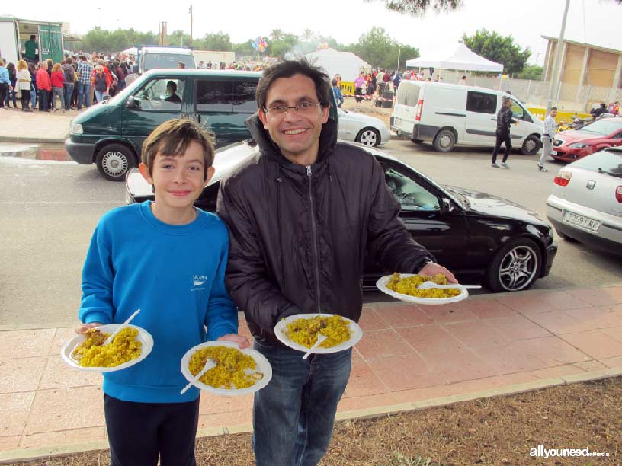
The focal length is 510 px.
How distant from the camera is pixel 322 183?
7.56 feet

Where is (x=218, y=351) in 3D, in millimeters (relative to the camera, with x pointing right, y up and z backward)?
(-389, -497, -2133)

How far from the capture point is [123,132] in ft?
32.4

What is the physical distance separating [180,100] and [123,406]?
340 inches

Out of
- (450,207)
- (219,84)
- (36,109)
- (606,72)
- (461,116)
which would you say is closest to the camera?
(450,207)

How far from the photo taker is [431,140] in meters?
16.8

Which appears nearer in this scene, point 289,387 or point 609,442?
point 289,387

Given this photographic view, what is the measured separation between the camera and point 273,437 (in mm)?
2457

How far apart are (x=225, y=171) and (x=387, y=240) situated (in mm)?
2829

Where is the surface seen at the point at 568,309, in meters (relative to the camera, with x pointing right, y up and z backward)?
(2.80, -0.83, -5.54)

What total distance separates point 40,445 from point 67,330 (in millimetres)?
1579

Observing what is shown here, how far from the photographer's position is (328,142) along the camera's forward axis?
7.80 ft

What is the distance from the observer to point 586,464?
10.2 feet

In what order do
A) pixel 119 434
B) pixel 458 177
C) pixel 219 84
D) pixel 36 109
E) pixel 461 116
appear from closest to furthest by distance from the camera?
pixel 119 434, pixel 219 84, pixel 458 177, pixel 461 116, pixel 36 109

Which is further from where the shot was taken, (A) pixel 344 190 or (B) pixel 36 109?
(B) pixel 36 109

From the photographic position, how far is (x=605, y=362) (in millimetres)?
4422

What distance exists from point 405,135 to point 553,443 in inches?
608

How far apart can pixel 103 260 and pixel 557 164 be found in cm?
1729

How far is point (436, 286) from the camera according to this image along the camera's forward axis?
245 centimetres

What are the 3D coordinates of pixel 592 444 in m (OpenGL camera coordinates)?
(1.82, -1.36, -3.28)

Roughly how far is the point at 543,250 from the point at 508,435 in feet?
11.2

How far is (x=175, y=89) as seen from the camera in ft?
32.4

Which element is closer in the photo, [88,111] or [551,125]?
[88,111]
